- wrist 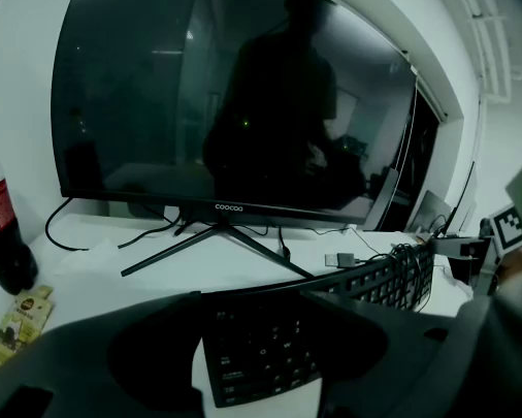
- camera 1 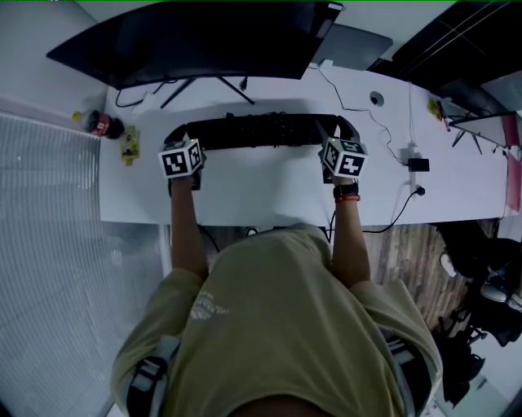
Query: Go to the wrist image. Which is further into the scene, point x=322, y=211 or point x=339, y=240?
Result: point x=339, y=240
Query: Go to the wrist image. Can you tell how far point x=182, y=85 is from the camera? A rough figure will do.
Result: ~14 centimeters
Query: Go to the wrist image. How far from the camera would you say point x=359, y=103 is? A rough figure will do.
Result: ~20 centimeters
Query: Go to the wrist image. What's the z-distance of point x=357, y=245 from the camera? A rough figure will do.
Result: ~44 centimeters
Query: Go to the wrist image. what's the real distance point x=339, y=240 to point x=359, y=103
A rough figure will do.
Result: ~37 centimeters
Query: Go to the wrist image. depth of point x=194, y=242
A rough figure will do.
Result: ~29 centimeters
